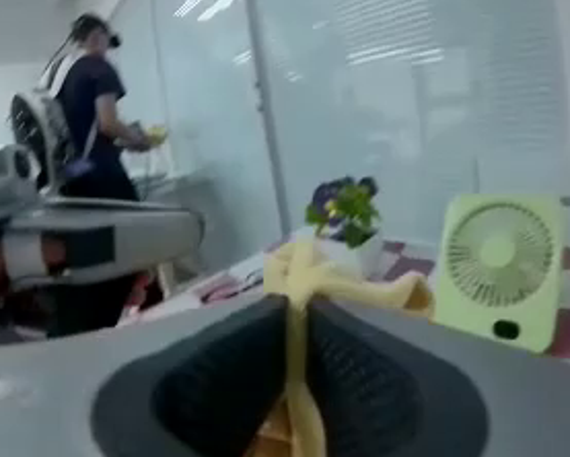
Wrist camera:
Of point (145, 68) and point (540, 303), nearest the camera position is point (540, 303).
Of point (260, 311) and point (210, 245), the one with the larger depth is point (210, 245).
From the lens, point (369, 194) is about 44cm away.
Depth-wise, of point (19, 23) and point (297, 126), the nearer is point (297, 126).
